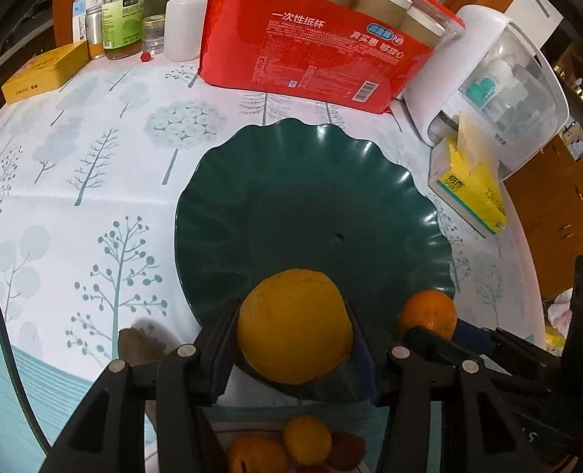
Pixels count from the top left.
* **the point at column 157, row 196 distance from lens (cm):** 17.6
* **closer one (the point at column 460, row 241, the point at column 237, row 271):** point at column 237, row 271
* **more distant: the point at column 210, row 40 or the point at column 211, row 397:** point at column 210, row 40
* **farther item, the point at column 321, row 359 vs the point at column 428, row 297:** point at column 428, row 297
